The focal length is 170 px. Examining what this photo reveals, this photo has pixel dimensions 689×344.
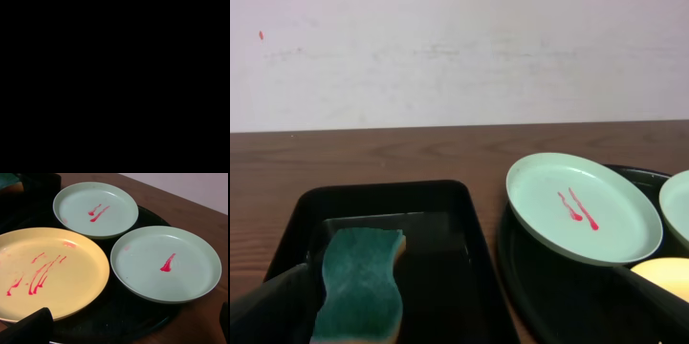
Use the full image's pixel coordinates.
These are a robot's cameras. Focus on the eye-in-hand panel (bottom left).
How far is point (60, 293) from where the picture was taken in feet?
0.818

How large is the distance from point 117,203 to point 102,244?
134 millimetres

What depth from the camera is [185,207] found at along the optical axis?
50.8 cm

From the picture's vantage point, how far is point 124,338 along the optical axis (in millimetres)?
215

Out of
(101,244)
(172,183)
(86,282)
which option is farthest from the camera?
(172,183)

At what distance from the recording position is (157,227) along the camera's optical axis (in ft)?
1.117

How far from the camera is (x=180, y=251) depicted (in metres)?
0.315

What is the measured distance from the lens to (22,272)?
0.266 metres

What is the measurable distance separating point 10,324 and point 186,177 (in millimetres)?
572

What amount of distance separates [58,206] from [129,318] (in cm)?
27.7

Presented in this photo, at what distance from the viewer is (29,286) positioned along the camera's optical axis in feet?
0.827

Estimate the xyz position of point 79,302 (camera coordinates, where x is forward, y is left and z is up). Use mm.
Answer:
(242, 46, -61)

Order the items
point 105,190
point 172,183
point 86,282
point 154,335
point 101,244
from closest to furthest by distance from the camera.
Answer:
point 154,335 < point 86,282 < point 101,244 < point 105,190 < point 172,183

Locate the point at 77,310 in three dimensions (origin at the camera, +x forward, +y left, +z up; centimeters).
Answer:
(21.8, 4.4, -6.5)

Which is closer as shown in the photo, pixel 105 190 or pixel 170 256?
pixel 170 256

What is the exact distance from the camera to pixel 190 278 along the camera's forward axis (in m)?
0.278

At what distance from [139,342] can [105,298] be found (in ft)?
0.251

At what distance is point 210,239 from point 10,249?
42.2 cm

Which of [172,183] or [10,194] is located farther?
[172,183]

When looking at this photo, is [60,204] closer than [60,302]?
No

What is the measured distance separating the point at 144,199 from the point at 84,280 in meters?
0.349

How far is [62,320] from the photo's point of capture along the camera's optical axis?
229 mm

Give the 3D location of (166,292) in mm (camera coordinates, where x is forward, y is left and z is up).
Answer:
(264, -84, -55)
